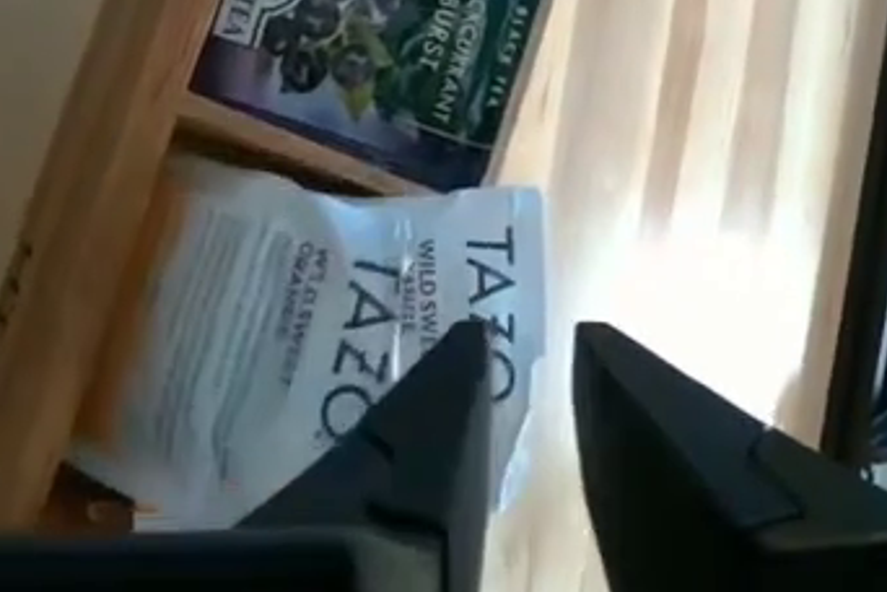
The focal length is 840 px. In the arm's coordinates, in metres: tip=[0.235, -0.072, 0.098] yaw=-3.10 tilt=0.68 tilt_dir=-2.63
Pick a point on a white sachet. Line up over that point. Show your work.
White sachet: at (294, 312)
Where the gripper would land: (355, 294)
Offset right in the picture ≈ -0.010 m
Offset up in the picture ≈ -0.004 m
Picture right, in the arm's axes = (cos(yaw), sin(yaw)) = (cos(-3.10), sin(-3.10)) = (-0.999, -0.042)
Picture up, in the arm's axes = (-sin(yaw), cos(yaw)) = (0.042, -0.999)
Move = offset right * picture right + offset up * picture up = -0.010 * (-0.999, -0.042) + (-0.004) * (0.042, -0.999) = (0.010, 0.004) m
Goal = tip + move = (0.235, -0.072) + (0.010, 0.004) = (0.245, -0.068) m
Length of the move = sqrt(0.010^2 + 0.004^2) = 0.011 m
Lined up before moving (within 0.02 m)? 0.011 < 0.02, so yes
